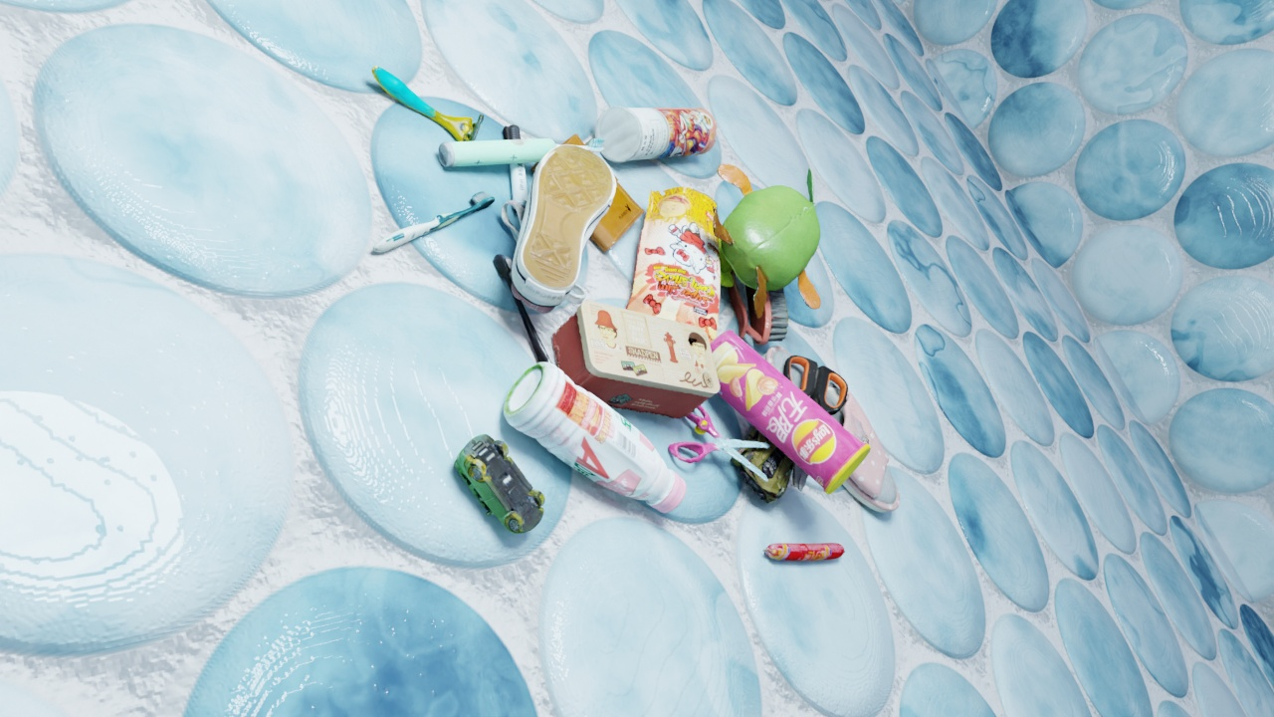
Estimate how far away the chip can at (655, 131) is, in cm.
125.7
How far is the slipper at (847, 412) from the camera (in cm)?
121.0
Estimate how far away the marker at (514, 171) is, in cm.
103.0
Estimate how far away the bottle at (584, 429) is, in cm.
86.5
